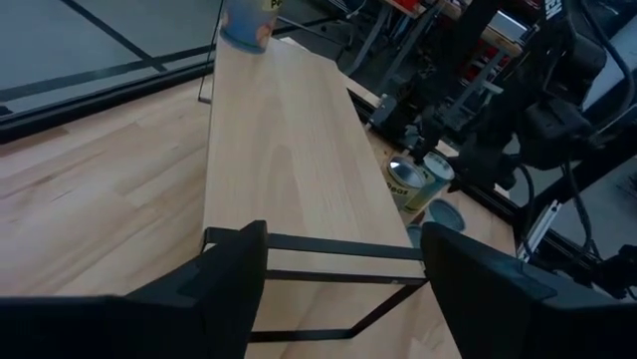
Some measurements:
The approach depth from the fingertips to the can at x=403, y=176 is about 369 millimeters.
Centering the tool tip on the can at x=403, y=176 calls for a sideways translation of 115 millimeters right.
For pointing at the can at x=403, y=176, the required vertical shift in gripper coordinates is down.
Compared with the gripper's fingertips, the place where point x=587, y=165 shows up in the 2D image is higher.
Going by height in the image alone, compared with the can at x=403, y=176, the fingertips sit lower.
